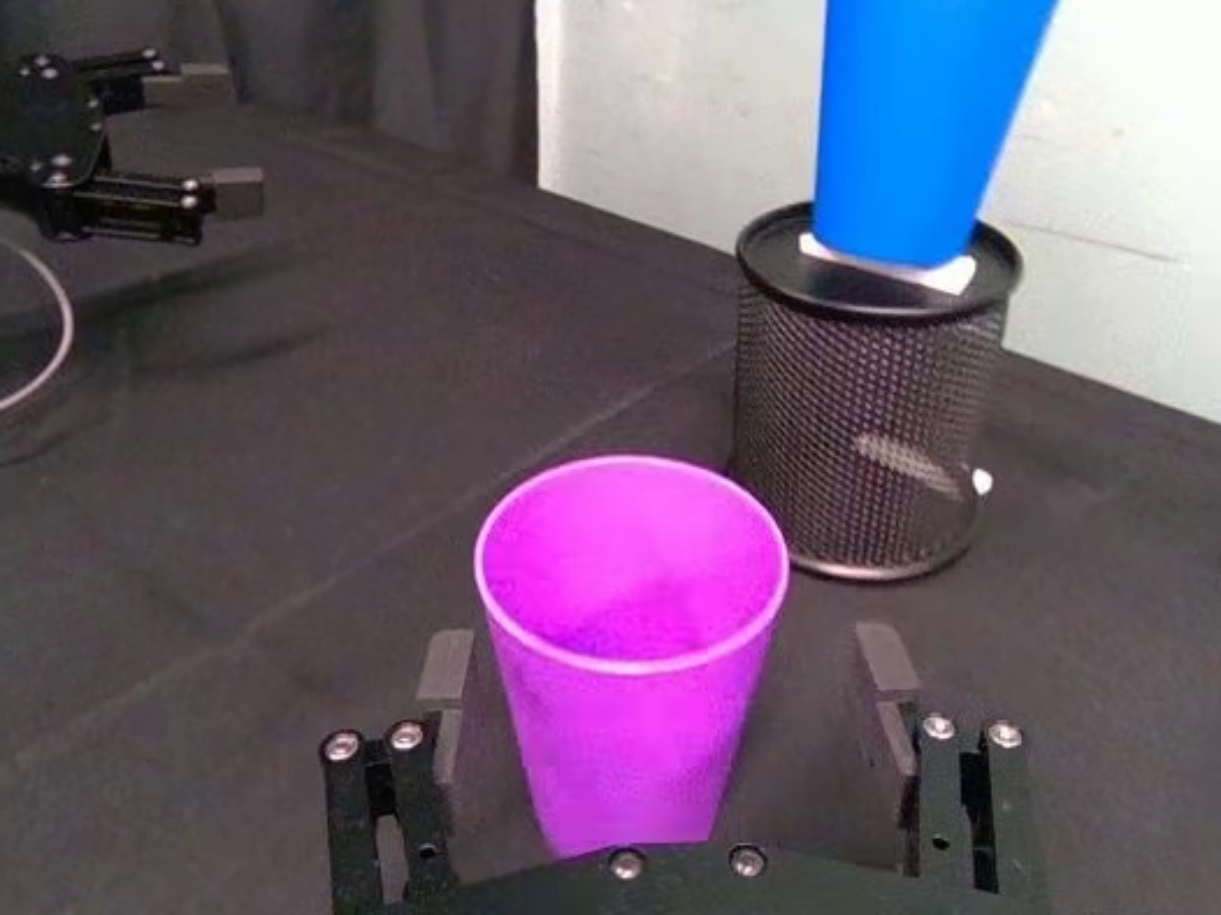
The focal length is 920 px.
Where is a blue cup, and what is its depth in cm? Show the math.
Pixel: (934, 26)
Edges: (823, 94), (1013, 114)
Size in pixels = √((1013 − 823)² + (114 − 94)²) = 191 px
Real size ≈ 5.0 cm
Depth = focal length × real size ÷ size in pixels = 920 × 5.0 ÷ 191 = 24.1 cm
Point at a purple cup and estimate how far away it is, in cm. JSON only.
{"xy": [630, 572], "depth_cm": 22.3}
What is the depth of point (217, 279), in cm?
49.8
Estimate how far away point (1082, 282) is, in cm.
68.2
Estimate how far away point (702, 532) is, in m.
0.210
